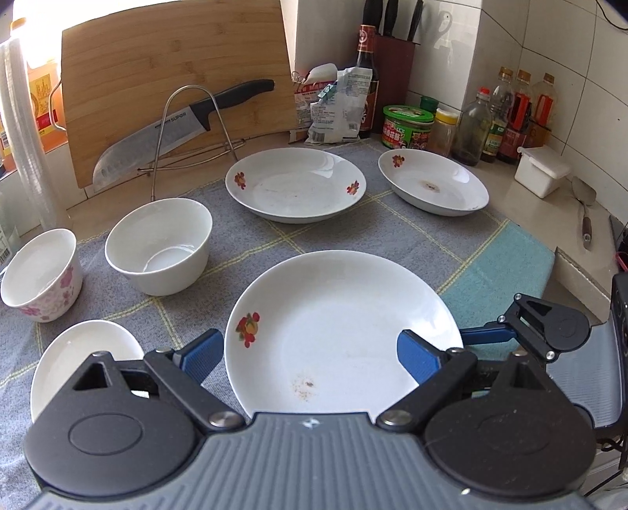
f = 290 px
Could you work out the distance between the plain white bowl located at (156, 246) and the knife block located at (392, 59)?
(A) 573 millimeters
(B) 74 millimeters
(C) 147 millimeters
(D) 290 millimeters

(A) 573 millimeters

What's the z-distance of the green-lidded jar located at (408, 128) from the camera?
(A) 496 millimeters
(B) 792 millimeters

(A) 496 millimeters

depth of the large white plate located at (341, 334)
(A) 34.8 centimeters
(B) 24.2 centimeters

(B) 24.2 centimeters

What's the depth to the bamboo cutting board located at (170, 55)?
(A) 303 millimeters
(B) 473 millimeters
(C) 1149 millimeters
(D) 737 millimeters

(A) 303 millimeters

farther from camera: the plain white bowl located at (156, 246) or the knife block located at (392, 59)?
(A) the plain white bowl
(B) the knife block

(B) the knife block

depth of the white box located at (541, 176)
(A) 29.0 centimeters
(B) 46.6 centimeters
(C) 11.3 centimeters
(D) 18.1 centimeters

(B) 46.6 centimeters

